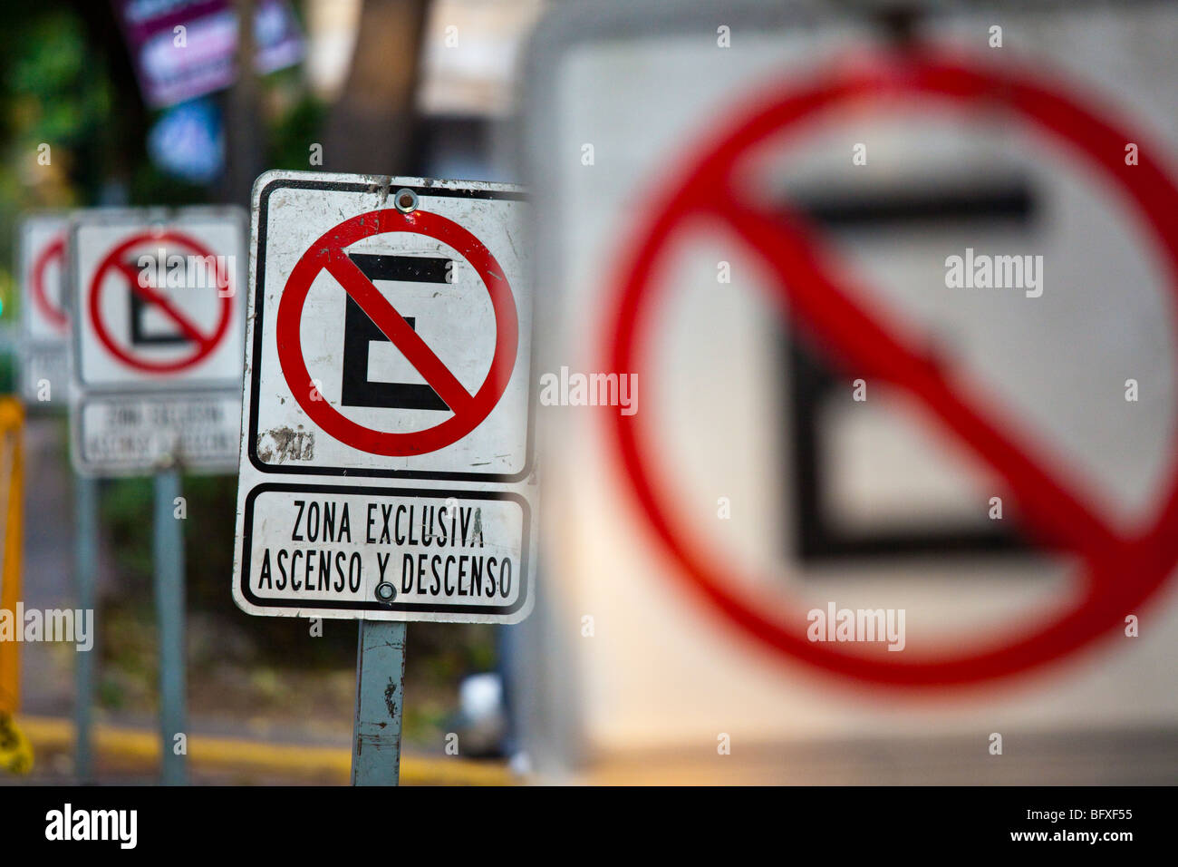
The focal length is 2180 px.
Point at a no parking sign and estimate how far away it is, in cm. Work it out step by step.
Location: (385, 403)
Edges: (385, 180), (389, 618)
Span in pixels = √((389 - 385)² + (618 - 180)²) = 438 px
Physical span ≈ 60.7 cm
Distance = focal length · physical span / span in pixels = 2180 · 60.7 / 438 = 302.1 cm
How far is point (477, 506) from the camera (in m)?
3.048
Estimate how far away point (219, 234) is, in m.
5.141
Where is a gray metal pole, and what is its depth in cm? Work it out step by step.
Location: (169, 623)
Edges: (165, 470), (175, 784)
Span in pixels = √((175 - 165)² + (784 - 470)²) = 314 px
Physical span ≈ 71.2 cm
Distance = focal length · physical span / span in pixels = 2180 · 71.2 / 314 = 494.3 cm
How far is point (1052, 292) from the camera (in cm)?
184.5
